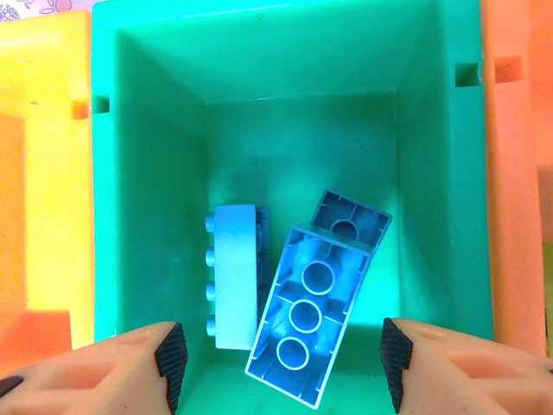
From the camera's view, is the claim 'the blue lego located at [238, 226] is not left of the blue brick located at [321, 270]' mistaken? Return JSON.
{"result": "yes"}
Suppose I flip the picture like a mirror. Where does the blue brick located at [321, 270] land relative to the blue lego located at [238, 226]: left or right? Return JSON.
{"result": "left"}
